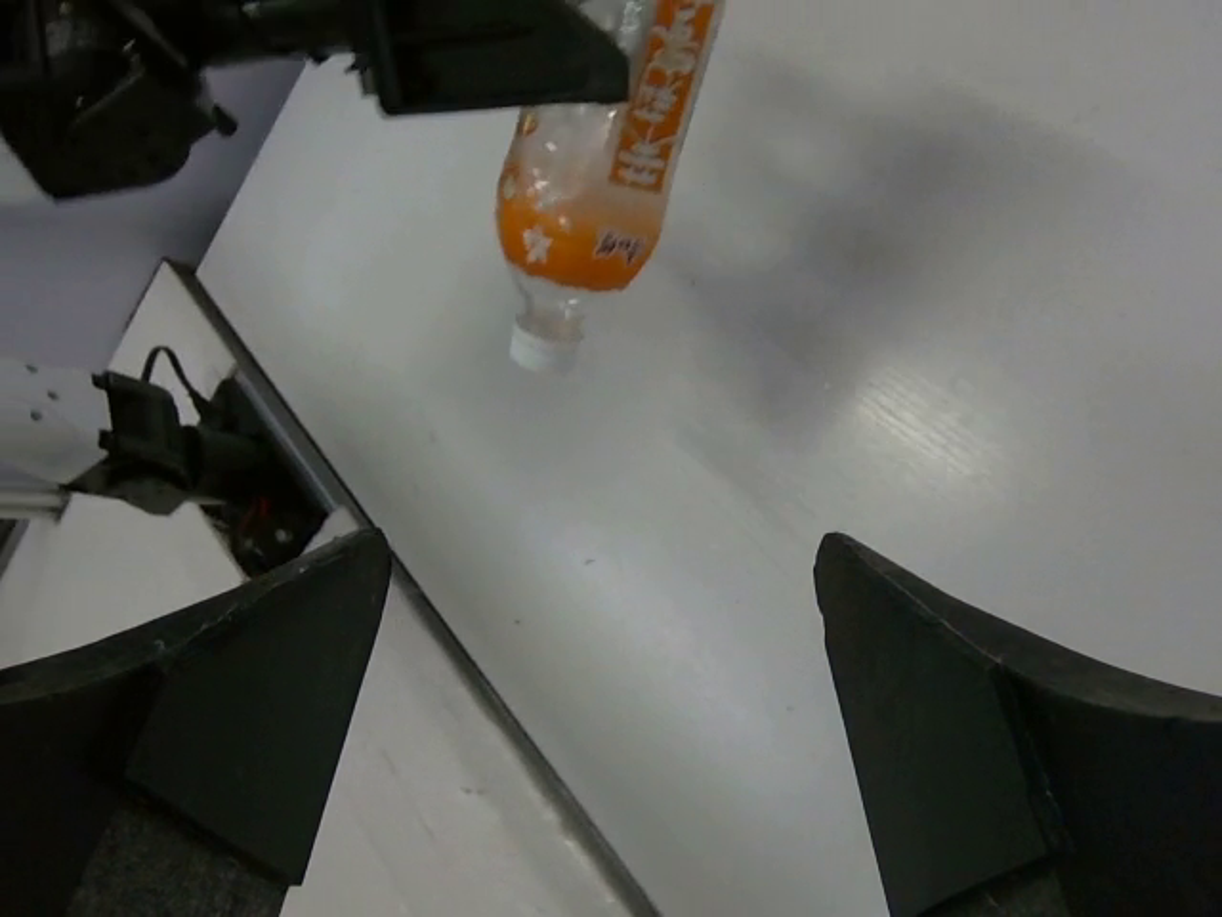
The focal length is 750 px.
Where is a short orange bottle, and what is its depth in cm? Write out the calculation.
Position in the image: (587, 172)
Opposite edges: (509, 152), (668, 196)
Apparent size = sqrt((668 - 509)^2 + (196 - 152)^2) = 165 px
True size: about 6.2 cm
Depth = focal length * true size / apparent size = 750 * 6.2 / 165 = 28.2 cm
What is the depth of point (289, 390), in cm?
65.4
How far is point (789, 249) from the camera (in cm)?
42.3
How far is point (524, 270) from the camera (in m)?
0.290
